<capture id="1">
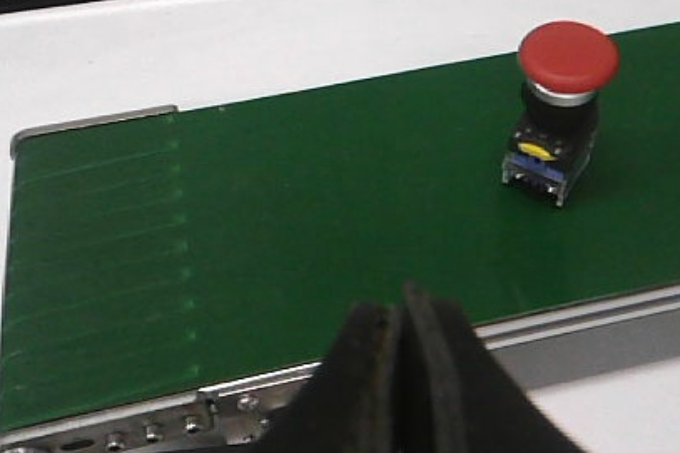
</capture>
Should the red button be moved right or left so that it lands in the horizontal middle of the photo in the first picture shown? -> left
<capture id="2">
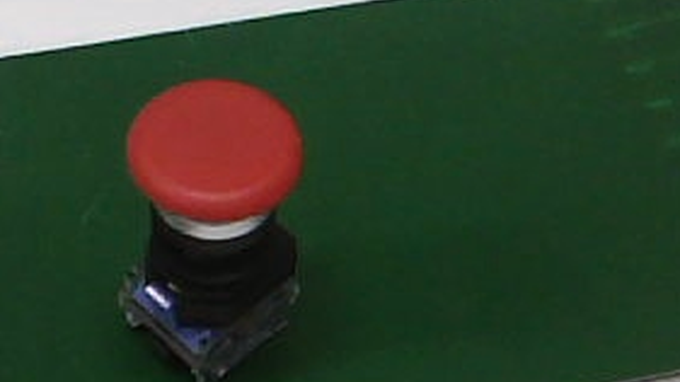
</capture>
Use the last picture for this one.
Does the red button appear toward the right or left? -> left
